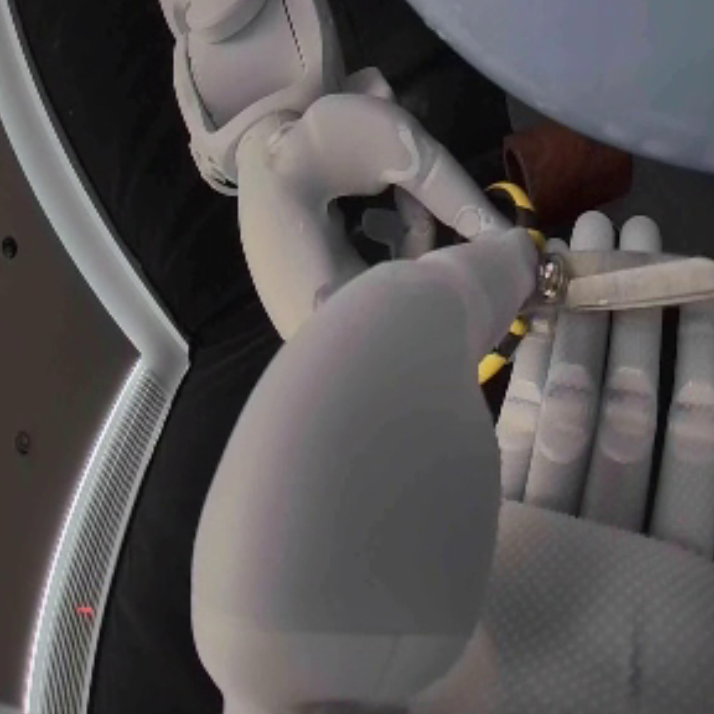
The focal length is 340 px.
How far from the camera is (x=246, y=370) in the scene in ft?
4.183

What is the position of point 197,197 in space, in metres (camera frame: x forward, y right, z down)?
(1.249, -0.664, -0.490)

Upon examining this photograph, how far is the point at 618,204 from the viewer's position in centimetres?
26.6

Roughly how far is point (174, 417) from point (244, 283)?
56.5 centimetres

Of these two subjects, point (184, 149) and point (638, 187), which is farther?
point (184, 149)

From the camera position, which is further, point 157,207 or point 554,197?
point 157,207

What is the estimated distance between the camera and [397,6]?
0.840 m

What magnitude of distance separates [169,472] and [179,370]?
49.6 cm

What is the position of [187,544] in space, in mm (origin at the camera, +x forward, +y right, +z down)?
(925, -532, 441)

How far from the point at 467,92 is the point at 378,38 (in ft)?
1.116

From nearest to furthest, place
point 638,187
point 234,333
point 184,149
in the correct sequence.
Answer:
point 638,187 < point 184,149 < point 234,333

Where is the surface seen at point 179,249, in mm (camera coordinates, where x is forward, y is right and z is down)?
(1380, -792, -356)

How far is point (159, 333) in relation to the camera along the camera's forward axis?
150.9 cm

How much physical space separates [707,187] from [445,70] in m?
1.053

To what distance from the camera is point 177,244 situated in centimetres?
136.8

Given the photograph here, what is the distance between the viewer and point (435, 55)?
91.5 centimetres

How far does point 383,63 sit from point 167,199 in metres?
0.948

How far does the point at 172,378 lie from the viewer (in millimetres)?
1539

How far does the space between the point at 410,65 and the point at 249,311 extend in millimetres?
1023

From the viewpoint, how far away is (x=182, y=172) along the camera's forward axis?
46.88 inches

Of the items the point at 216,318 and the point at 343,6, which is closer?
the point at 343,6

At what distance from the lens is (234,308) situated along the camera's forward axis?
60.21 inches

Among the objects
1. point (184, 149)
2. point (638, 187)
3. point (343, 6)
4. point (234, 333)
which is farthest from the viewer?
point (234, 333)
